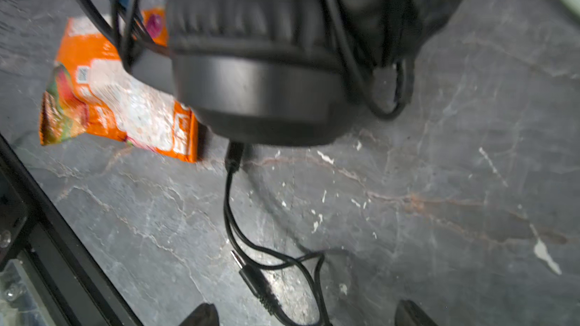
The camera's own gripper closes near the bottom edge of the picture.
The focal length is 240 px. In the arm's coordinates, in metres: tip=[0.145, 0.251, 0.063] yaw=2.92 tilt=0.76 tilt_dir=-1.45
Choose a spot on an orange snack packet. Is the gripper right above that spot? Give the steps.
Orange snack packet: at (96, 101)
Spot straight below the gripper: (330, 287)
Gap right in the image ~ -0.176 m
Gap up in the image ~ 0.127 m
Image right, in the arm's axes = (cos(yaw), sin(yaw)) = (cos(2.92), sin(2.92)) = (-0.976, 0.220)
Image up, in the arm's axes = (-sin(yaw), cos(yaw)) = (-0.220, -0.976)
Move = gap right * image right + gap up * image up = -0.176 * (-0.976, 0.220) + 0.127 * (-0.220, -0.976) = (0.144, -0.163) m
New position = tip + move = (0.145, 0.251) + (0.144, -0.163) = (0.289, 0.088) m
Distance to move = sqrt(0.144**2 + (-0.163)**2) = 0.217 m
Lined up (within 0.02 m)? 0.217 >= 0.02, so no
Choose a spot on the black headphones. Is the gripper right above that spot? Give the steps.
Black headphones: at (269, 58)
Spot straight below the gripper: (330, 287)
Gap right in the image ~ 0.001 m
Gap up in the image ~ 0.081 m
Image right, in the arm's axes = (cos(yaw), sin(yaw)) = (cos(2.92), sin(2.92)) = (-0.976, 0.220)
Image up, in the arm's axes = (-sin(yaw), cos(yaw)) = (-0.220, -0.976)
Move = gap right * image right + gap up * image up = 0.001 * (-0.976, 0.220) + 0.081 * (-0.220, -0.976) = (-0.019, -0.079) m
New position = tip + move = (0.145, 0.251) + (-0.019, -0.079) = (0.126, 0.172) m
Distance to move = sqrt((-0.019)**2 + (-0.079)**2) = 0.081 m
Lined up (within 0.02 m)? 0.081 >= 0.02, so no
